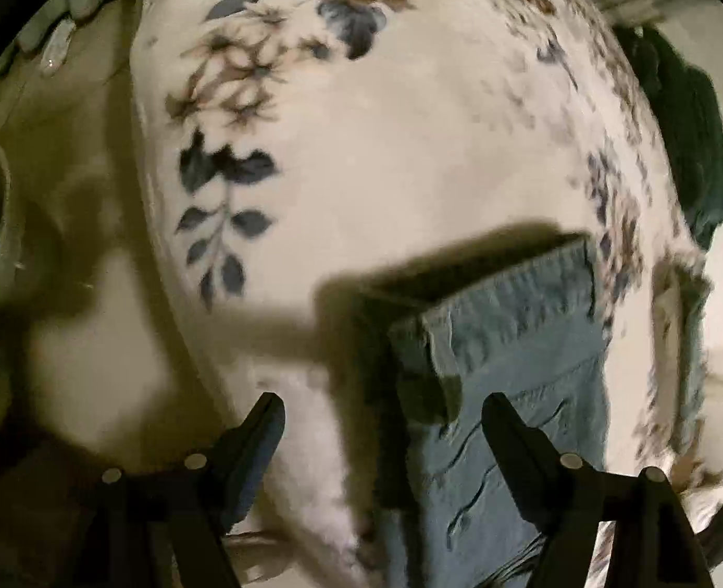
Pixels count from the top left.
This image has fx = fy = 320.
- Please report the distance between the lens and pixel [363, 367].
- 5.0 inches
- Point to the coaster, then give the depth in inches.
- This image doesn't seem to have a coaster in it.
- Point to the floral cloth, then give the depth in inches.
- [406, 164], 5.3 inches
